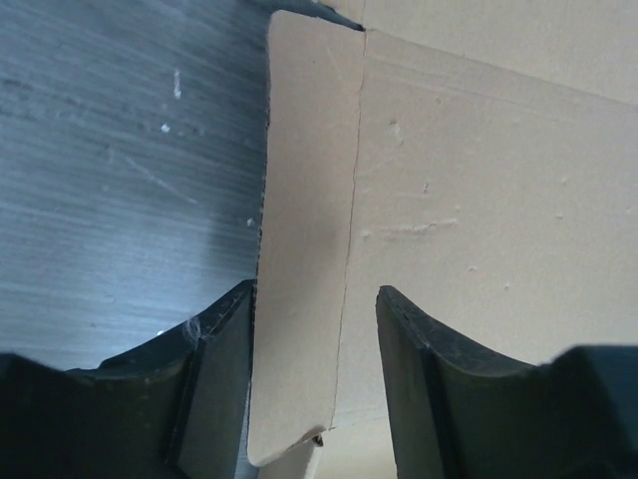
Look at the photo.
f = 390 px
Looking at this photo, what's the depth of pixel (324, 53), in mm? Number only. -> 162
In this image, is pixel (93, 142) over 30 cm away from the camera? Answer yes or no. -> no
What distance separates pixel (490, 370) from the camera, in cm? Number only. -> 6.7
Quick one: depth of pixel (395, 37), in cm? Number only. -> 17.3
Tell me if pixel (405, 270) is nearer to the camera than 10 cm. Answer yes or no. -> no
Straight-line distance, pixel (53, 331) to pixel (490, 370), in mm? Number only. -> 187
